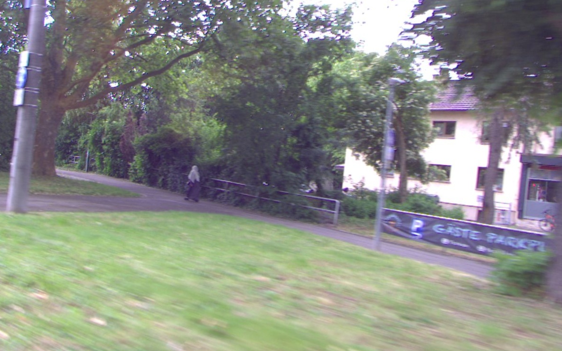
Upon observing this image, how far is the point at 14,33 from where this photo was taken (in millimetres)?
18040

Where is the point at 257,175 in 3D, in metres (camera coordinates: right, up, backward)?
(-1.08, 0.02, -20.61)

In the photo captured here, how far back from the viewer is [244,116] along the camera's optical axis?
866 inches

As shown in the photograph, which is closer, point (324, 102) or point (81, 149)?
point (324, 102)

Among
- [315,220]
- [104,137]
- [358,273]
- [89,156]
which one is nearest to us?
[358,273]

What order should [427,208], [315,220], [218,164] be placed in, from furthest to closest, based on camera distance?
[218,164] > [427,208] > [315,220]

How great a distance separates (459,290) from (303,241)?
4.09 m

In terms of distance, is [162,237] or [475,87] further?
[475,87]

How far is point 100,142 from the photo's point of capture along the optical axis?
102 ft

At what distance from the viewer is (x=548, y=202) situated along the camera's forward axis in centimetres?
2703

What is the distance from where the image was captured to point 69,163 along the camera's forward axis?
35.6 metres

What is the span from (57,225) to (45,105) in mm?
12045

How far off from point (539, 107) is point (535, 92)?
1641 mm

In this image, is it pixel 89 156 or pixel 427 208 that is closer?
pixel 427 208

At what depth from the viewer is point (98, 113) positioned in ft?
103

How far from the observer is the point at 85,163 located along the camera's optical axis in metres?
32.8

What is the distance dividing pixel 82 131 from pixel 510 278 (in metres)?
29.5

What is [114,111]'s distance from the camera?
3070cm

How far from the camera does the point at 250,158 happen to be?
1851 centimetres

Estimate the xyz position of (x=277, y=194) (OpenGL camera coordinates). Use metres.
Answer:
(-0.16, -0.79, -20.29)

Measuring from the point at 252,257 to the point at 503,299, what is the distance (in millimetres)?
3915

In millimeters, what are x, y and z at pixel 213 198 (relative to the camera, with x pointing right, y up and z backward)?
(-3304, -1084, -22649)

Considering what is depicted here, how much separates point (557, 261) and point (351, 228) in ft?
33.0
